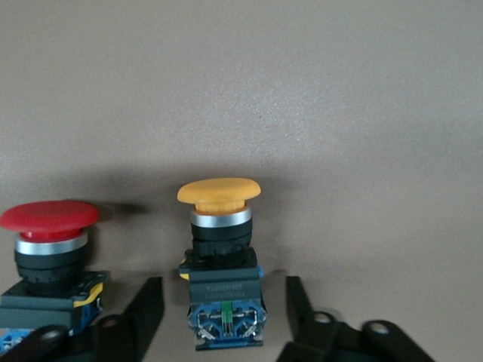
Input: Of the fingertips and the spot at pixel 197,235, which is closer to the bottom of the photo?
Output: The fingertips are nearer the bottom of the photo than the spot at pixel 197,235.
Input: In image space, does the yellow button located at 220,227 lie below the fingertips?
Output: No.
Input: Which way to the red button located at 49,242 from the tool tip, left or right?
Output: Left, that's it.
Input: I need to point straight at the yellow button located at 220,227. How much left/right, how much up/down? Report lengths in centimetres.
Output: Adjust 0.0 centimeters to the left and 4.0 centimeters up.
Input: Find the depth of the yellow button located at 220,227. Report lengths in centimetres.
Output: Depth: 14.3 centimeters.
